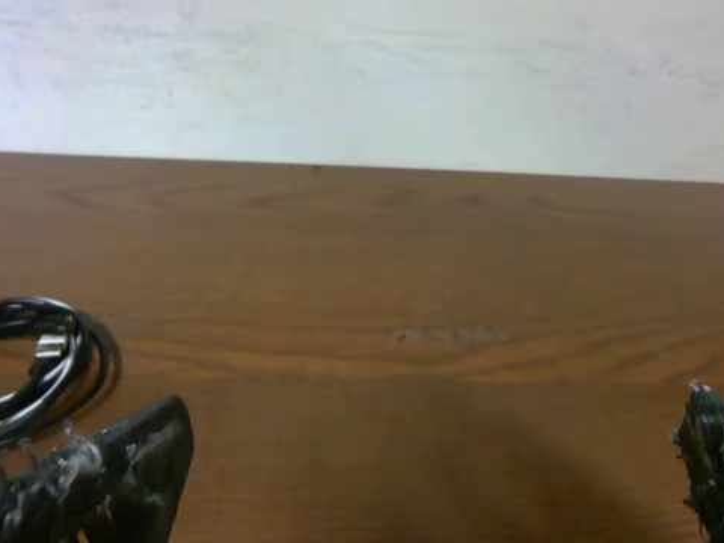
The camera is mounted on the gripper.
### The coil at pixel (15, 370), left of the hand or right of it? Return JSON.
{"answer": "left"}

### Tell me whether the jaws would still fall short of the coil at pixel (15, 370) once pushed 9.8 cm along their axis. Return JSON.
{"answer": true}

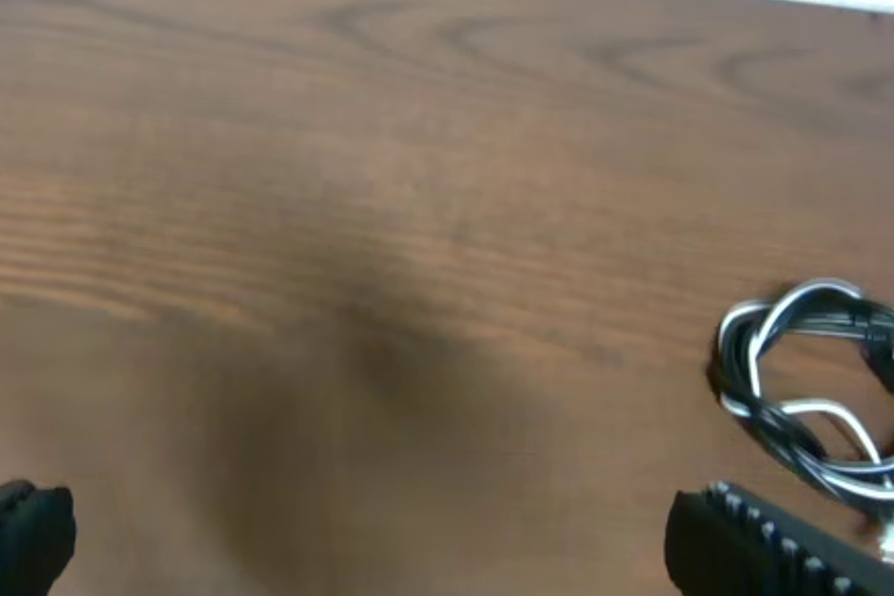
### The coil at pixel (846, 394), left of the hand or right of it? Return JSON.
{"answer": "right"}

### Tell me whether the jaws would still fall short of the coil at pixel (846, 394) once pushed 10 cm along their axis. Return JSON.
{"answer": true}

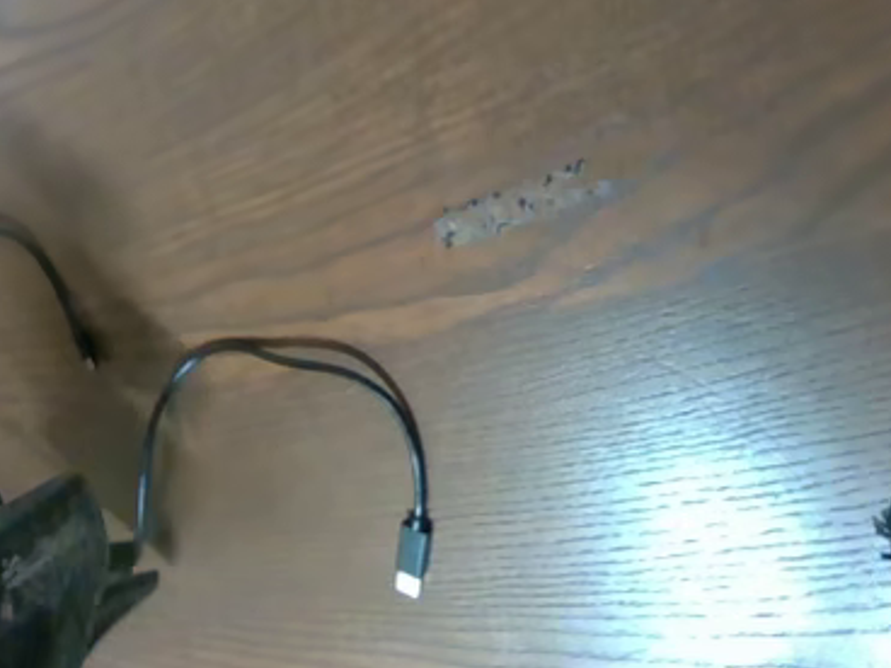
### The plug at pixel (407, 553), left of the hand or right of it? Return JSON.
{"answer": "left"}

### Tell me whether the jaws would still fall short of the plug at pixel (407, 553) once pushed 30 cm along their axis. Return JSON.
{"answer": false}

